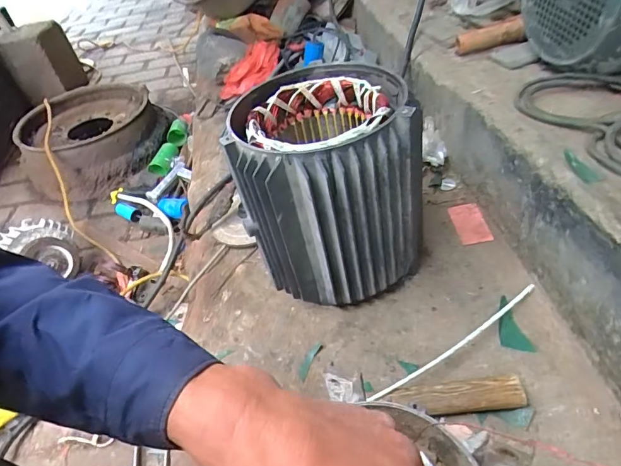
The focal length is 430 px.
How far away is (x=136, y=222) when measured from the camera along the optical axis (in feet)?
3.760

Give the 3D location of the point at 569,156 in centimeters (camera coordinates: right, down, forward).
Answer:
(32.2, -9.5, 53.1)

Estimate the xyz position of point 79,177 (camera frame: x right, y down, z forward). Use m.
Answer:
(-0.692, -0.168, 1.284)

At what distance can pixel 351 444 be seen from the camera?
0.201 metres

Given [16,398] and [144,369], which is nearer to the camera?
[144,369]

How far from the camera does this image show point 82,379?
8.69 inches

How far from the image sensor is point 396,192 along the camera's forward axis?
52.2cm

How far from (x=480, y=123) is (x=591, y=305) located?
12.62 inches

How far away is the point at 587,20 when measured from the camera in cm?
58.2

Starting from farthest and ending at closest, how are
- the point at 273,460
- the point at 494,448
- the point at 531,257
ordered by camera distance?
the point at 531,257, the point at 494,448, the point at 273,460

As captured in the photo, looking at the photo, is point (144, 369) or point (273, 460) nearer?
point (273, 460)

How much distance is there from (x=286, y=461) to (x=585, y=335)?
0.471 m

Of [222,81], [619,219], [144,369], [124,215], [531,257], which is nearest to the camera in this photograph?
[144,369]

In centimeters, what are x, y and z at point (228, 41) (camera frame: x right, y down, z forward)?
(-25.8, -59.7, 134.0)

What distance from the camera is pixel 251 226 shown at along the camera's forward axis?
1.915 ft

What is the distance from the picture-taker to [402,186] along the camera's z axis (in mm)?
520

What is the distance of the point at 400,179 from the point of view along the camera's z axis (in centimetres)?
51.3

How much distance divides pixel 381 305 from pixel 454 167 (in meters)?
0.326

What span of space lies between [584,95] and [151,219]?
0.970m

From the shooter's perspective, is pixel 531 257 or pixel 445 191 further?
pixel 445 191

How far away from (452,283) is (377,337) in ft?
0.470

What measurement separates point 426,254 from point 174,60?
6.487 feet

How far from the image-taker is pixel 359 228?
0.531 metres
